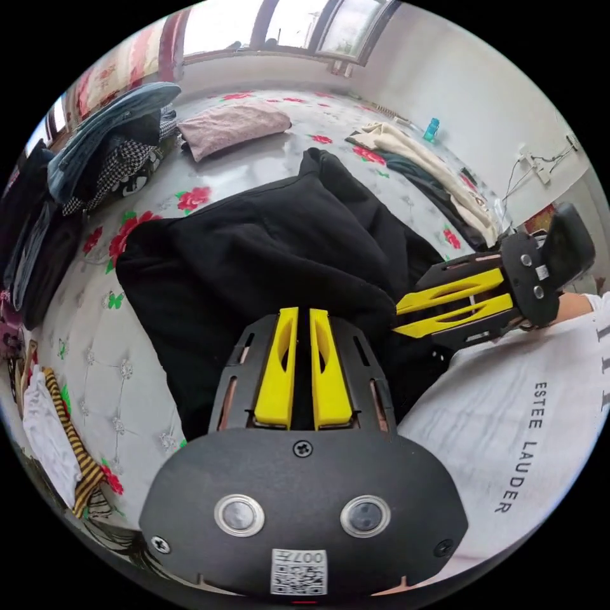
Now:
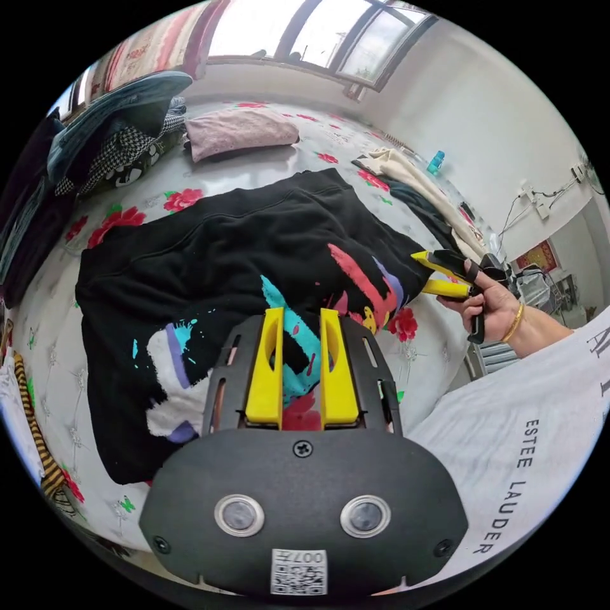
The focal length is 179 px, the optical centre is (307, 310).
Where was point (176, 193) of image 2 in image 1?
[187, 193]
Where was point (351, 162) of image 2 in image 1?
[344, 140]
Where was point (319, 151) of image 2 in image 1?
[312, 133]
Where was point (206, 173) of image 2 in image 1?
[209, 170]
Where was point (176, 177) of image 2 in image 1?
[182, 178]
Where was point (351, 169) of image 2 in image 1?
[346, 147]
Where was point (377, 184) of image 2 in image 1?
[372, 159]
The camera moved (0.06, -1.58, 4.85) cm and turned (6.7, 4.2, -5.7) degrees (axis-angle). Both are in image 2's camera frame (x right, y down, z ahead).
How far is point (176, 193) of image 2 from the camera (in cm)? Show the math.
Same point in image 1: (187, 193)
Lens distortion: too large to triangulate
Depth by eye ≈ 28.8 cm
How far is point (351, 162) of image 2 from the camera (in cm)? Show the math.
Same point in image 1: (344, 140)
Lens distortion: too large to triangulate
Depth by eye ≈ 56.9 cm
